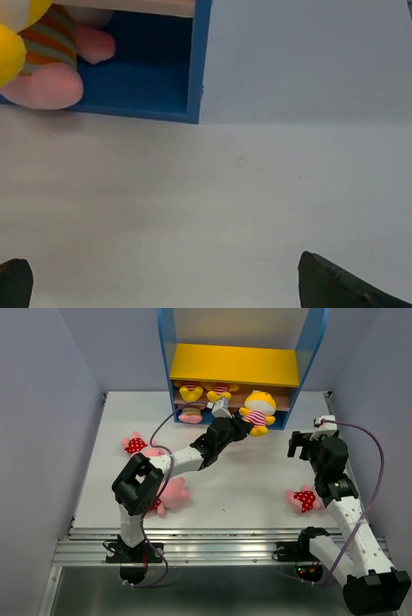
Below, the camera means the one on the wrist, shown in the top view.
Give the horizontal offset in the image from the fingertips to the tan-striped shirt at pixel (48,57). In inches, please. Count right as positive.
-4.1
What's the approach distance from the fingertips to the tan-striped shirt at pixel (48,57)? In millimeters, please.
267
